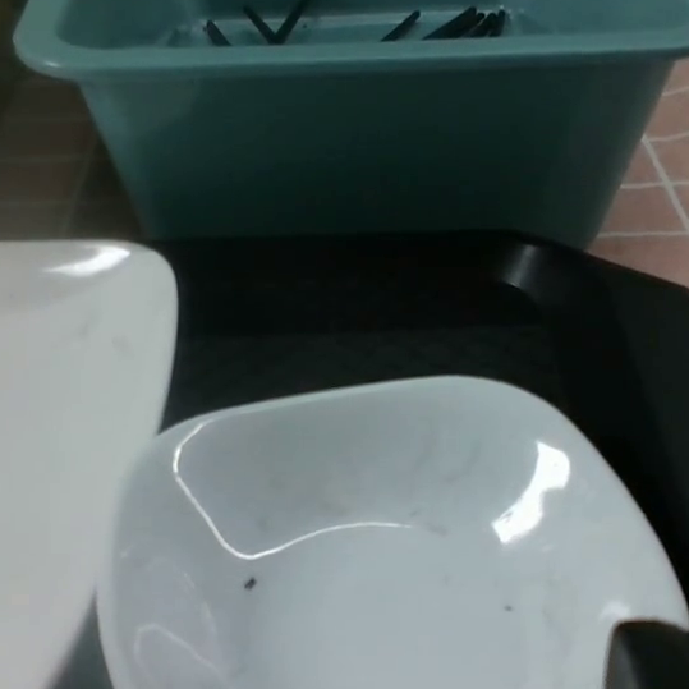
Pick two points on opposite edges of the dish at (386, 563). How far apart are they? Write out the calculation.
Physical span ≈ 13.0 cm
Opposite edges: (105, 649), (663, 554)
Span in the image = √((663 - 105)² + (649 - 554)²) = 566 px
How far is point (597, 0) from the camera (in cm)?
48.6
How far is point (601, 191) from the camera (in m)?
0.410
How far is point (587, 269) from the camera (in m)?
0.382
